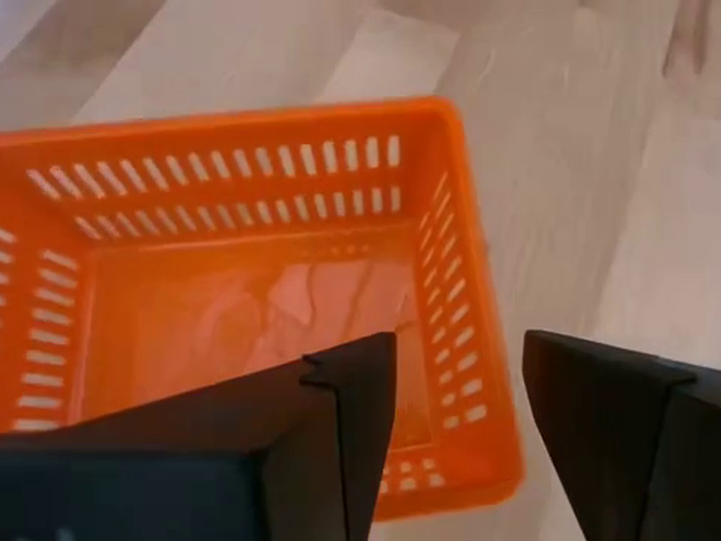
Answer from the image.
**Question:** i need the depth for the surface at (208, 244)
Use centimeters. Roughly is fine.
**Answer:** 19 cm

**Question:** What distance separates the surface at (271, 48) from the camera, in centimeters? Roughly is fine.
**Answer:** 23 cm

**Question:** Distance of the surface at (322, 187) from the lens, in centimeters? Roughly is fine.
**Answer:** 17 cm

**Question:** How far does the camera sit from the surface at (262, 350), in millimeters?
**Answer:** 176 mm

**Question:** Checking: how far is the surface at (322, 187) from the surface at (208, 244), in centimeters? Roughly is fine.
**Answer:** 5 cm

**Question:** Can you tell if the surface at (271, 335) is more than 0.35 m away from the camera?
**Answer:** no

